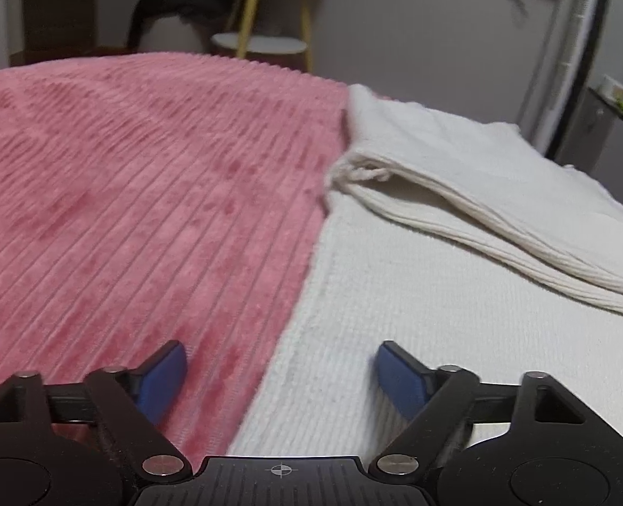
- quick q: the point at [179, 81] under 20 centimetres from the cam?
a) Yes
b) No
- b)
